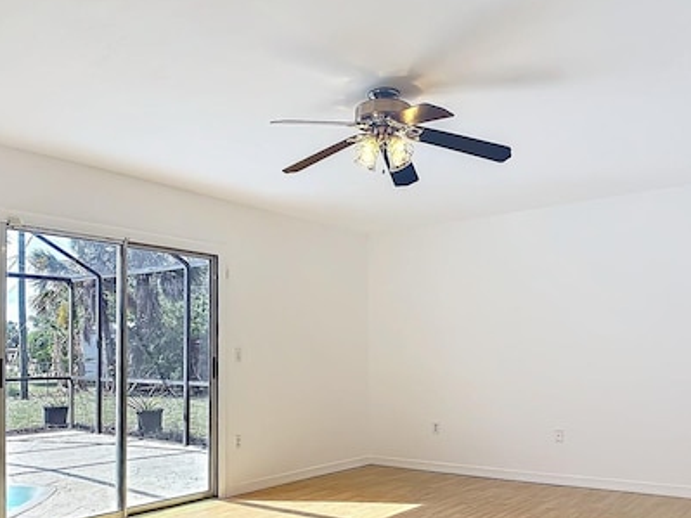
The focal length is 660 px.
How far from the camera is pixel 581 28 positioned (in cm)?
287

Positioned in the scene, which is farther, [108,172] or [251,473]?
[251,473]

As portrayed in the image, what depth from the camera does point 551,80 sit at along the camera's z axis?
339 cm

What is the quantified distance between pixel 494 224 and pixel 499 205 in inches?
18.9

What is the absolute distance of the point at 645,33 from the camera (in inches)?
116

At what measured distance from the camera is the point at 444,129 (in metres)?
4.05

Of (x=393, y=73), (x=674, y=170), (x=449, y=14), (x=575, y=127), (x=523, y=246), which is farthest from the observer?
(x=523, y=246)

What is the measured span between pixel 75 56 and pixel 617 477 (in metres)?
5.26

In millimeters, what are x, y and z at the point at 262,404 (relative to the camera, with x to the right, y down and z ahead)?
(-760, 1331, 5864)

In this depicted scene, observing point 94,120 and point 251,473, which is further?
point 251,473

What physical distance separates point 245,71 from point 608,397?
4341 millimetres

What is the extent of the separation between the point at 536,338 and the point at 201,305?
311 centimetres

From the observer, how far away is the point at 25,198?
4264mm

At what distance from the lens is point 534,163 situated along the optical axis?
4829mm

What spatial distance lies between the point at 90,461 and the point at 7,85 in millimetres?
2644

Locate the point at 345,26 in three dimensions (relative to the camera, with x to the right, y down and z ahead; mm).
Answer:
(-5, -942, 2797)

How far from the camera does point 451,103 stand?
144 inches

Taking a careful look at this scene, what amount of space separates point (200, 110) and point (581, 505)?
4088 millimetres

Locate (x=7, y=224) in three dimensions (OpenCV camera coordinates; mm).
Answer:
(-2170, -220, 4146)

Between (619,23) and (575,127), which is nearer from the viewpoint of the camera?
(619,23)

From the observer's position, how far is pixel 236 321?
5734mm

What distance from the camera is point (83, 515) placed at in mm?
4387

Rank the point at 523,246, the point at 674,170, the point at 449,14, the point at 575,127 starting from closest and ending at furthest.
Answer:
the point at 449,14 < the point at 575,127 < the point at 674,170 < the point at 523,246
